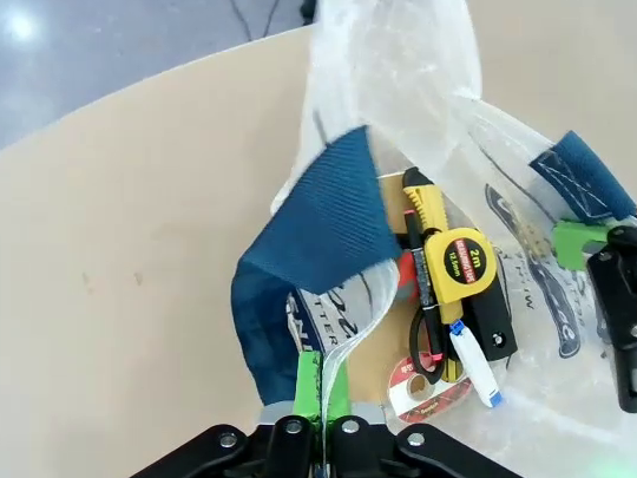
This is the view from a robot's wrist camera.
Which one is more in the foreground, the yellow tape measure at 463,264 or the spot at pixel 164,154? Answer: The yellow tape measure at 463,264.
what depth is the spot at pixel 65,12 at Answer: ~1287 mm.
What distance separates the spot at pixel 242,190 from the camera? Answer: ~409 mm.
